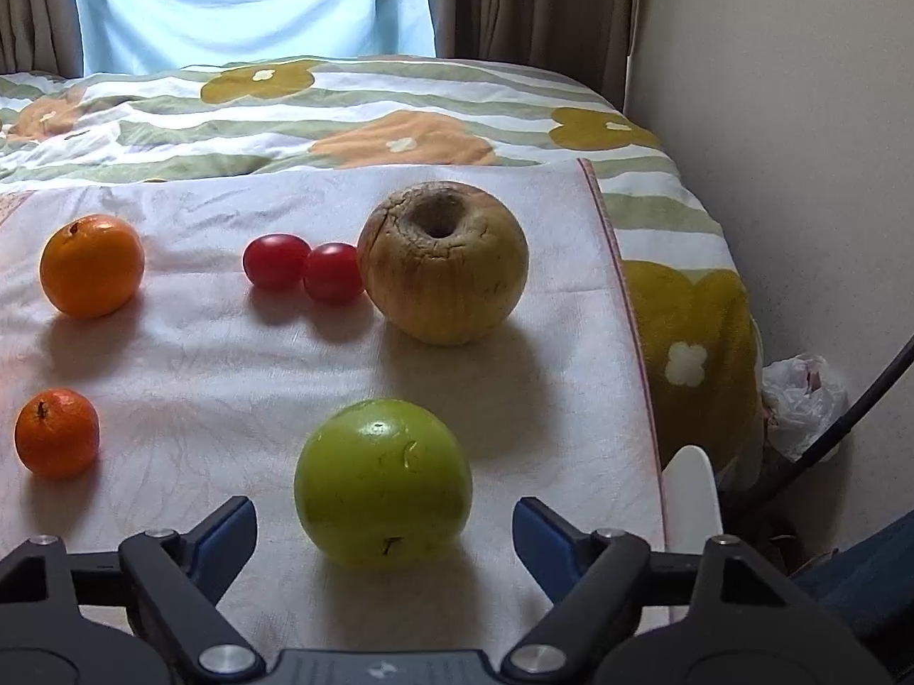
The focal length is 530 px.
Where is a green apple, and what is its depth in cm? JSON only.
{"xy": [383, 480], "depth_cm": 11.8}
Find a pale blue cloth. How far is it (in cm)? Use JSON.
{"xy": [155, 6], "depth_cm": 120.3}
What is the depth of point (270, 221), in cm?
30.6
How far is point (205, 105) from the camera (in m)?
0.931
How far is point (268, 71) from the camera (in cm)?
100.3
